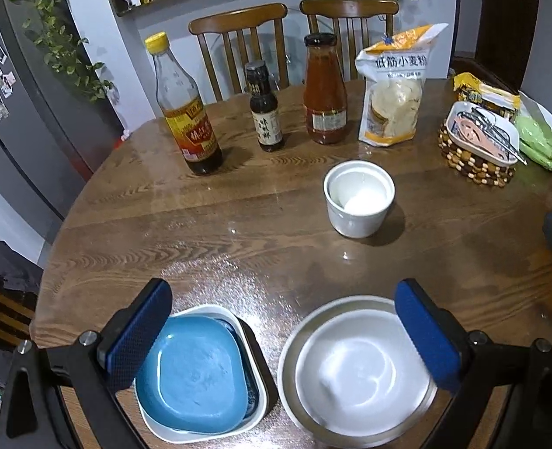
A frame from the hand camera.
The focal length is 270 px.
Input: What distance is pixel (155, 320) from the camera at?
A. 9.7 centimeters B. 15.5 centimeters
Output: A. 9.7 centimeters
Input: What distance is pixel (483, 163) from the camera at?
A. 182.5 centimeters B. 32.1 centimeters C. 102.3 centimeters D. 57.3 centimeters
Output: B. 32.1 centimeters
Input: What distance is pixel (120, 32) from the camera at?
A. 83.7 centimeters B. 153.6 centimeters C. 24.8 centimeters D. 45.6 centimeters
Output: A. 83.7 centimeters
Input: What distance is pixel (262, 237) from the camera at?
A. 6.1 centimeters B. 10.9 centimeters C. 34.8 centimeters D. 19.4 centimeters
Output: C. 34.8 centimeters
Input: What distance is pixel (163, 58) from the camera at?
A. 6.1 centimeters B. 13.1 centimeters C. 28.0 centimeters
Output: C. 28.0 centimeters
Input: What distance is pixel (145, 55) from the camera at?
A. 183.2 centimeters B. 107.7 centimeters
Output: B. 107.7 centimeters
